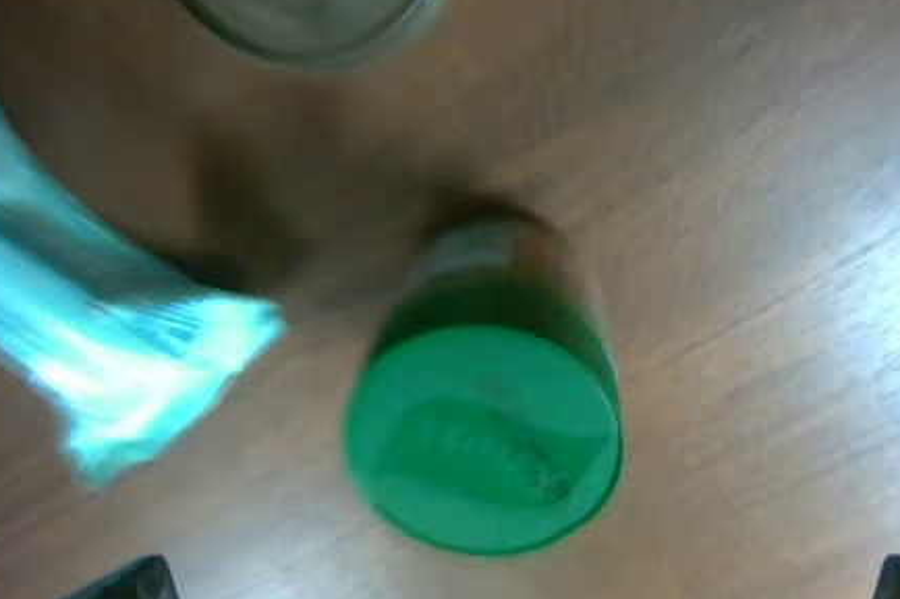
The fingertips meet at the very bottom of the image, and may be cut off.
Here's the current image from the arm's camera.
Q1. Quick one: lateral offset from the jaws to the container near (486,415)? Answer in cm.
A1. left 1.0 cm

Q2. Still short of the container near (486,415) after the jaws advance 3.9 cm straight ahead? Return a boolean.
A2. true

